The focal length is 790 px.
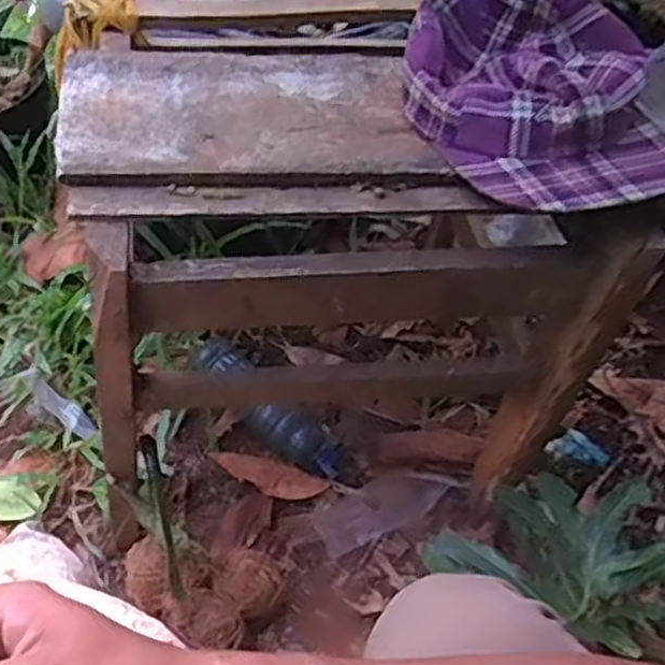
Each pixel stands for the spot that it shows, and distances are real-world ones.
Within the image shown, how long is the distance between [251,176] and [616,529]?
50.6 cm

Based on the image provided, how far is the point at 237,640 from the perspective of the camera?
77.5 cm

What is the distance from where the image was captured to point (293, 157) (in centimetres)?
63.7

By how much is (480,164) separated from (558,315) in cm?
15.0

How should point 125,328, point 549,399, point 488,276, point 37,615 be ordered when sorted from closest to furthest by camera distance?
point 37,615 → point 125,328 → point 488,276 → point 549,399

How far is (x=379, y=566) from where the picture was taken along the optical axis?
92.1 cm

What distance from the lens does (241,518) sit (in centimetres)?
91.1

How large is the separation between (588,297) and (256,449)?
45.9cm

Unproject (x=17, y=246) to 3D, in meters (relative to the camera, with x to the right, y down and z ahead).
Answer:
(-0.459, -0.126, 1.107)

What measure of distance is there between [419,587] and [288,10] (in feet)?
2.07

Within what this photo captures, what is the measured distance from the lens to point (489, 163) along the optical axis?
647 millimetres

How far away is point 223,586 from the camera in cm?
79.6

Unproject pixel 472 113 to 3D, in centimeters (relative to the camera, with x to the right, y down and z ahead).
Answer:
(10.8, -17.4, 65.3)

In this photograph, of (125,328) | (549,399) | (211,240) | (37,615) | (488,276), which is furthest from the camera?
(211,240)

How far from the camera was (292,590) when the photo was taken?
0.89m

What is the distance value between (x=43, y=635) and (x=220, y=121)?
1.546 ft

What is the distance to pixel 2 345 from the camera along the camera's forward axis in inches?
39.57

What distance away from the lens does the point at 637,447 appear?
1.08 metres

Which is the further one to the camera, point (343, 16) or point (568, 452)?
point (568, 452)

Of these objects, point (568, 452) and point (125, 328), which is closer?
point (125, 328)

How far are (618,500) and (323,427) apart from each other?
13.18 inches

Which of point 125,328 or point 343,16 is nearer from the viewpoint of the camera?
point 125,328

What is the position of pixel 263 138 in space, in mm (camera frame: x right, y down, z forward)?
(-57, -158, 644)
